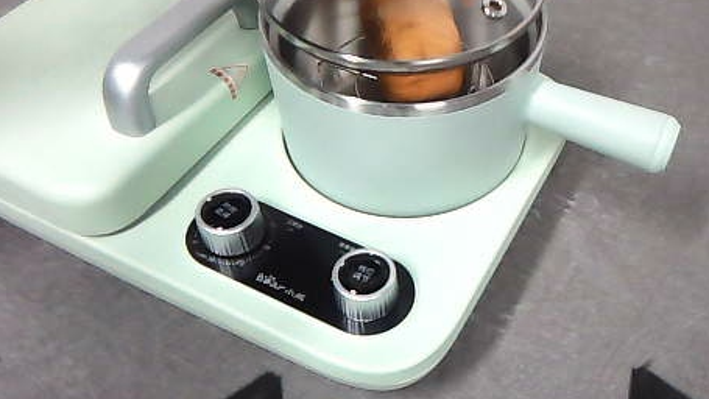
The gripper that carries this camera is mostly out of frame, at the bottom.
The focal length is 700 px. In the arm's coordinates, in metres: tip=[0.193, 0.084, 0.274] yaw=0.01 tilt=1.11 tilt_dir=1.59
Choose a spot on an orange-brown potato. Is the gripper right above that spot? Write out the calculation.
Orange-brown potato: pixel (413, 33)
Spot straight below the gripper: below the picture
Gap right in the picture ≈ -0.023 m
Gap up in the picture ≈ 0.256 m
Picture right, in the arm's axes = (cos(yaw), sin(yaw)) = (cos(0.01), sin(0.01)) = (1.000, 0.010)
Picture up, in the arm's axes = (-sin(yaw), cos(yaw)) = (-0.010, 1.000)
Move = gap right * picture right + gap up * picture up = -0.023 * (1.000, 0.010) + 0.256 * (-0.010, 1.000) = (-0.026, 0.256) m
New position = tip + move = (0.193, 0.084) + (-0.026, 0.256) = (0.167, 0.340) m
Distance to move = sqrt((-0.026)^2 + 0.256^2) = 0.257 m
Lined up (within 0.02 m)? 0.257 >= 0.02, so no
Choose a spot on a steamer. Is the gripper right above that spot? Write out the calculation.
Steamer: pixel (396, 142)
Spot straight below the gripper: below the picture
Gap right in the picture ≈ -0.032 m
Gap up in the picture ≈ 0.209 m
Picture right, in the arm's axes = (cos(yaw), sin(yaw)) = (cos(0.01), sin(0.01)) = (1.000, 0.010)
Picture up, in the arm's axes = (-sin(yaw), cos(yaw)) = (-0.010, 1.000)
Move = gap right * picture right + gap up * picture up = -0.032 * (1.000, 0.010) + 0.209 * (-0.010, 1.000) = (-0.034, 0.209) m
New position = tip + move = (0.193, 0.084) + (-0.034, 0.209) = (0.159, 0.293) m
Distance to move = sqrt((-0.034)^2 + 0.209^2) = 0.212 m
Lined up (within 0.02 m)? 0.212 >= 0.02, so no
